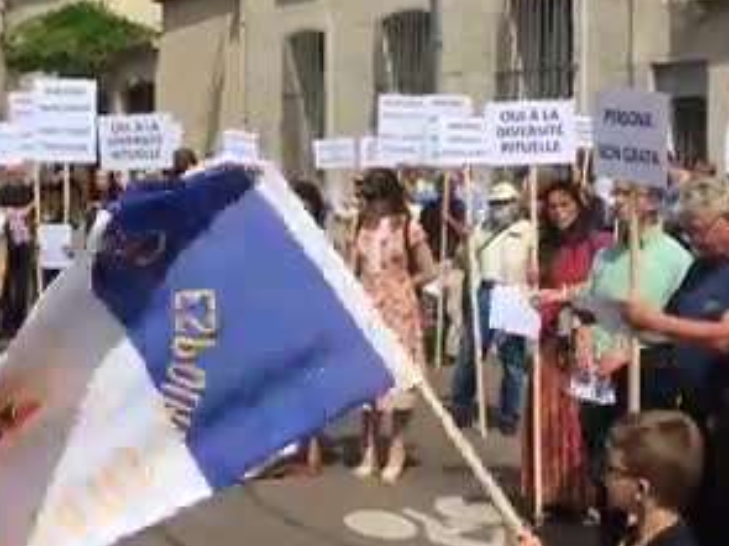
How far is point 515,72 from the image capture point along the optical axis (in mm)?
19810

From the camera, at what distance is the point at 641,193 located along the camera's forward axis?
7.84 meters

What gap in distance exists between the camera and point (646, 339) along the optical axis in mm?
7030

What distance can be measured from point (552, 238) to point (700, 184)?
7.97 feet

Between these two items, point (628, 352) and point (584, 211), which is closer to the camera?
point (628, 352)

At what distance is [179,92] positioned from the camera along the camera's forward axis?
30.0 meters

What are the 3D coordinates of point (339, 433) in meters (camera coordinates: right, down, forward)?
(-0.15, 1.00, 11.69)

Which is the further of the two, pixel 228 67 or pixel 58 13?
pixel 58 13

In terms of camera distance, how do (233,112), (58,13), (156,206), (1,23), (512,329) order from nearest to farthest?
(156,206) < (512,329) < (233,112) < (58,13) < (1,23)

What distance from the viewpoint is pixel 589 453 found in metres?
8.10

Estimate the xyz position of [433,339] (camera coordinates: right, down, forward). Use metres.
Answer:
(0.57, 0.55, 15.48)

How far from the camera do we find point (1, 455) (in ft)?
12.8

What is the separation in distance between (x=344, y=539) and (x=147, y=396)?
16.2 feet

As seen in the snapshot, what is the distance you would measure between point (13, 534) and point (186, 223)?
737 mm

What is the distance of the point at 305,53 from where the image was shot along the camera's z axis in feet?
83.1

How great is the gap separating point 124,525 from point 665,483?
1.11 m

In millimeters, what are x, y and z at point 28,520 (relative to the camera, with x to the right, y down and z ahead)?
(-690, 508, 3872)

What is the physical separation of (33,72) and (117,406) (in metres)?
33.1

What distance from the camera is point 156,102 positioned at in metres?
31.6

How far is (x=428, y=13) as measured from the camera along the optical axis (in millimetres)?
21513

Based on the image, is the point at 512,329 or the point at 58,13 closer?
the point at 512,329

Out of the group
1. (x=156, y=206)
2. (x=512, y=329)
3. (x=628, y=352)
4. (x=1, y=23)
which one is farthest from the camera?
(x=1, y=23)

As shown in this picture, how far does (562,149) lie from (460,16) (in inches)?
388
